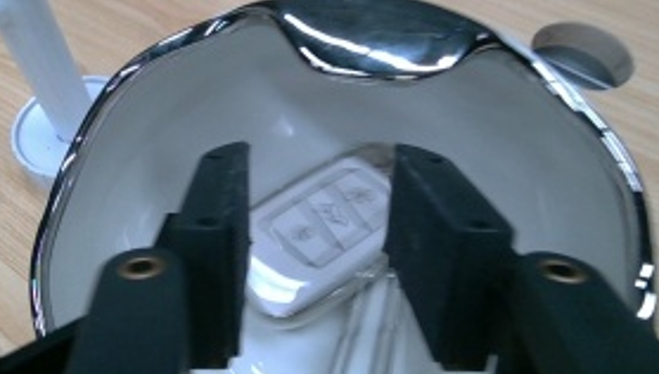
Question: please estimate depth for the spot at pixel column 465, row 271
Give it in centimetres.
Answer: From the viewpoint of this photo, the spot at pixel column 465, row 271 is 8.0 centimetres away.

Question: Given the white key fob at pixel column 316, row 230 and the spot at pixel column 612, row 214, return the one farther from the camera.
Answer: Of the white key fob at pixel column 316, row 230 and the spot at pixel column 612, row 214, the more distant from the viewpoint is the white key fob at pixel column 316, row 230.

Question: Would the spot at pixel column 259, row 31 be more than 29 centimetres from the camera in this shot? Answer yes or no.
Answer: No

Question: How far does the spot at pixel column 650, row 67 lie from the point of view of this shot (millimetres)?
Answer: The distance between the lens and the spot at pixel column 650, row 67 is 274 millimetres.

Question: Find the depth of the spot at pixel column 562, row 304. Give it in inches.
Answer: The spot at pixel column 562, row 304 appears at a camera distance of 2.7 inches.

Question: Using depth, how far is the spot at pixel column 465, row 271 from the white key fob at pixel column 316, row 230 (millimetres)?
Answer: The 3D distance between the spot at pixel column 465, row 271 and the white key fob at pixel column 316, row 230 comes to 86 millimetres.

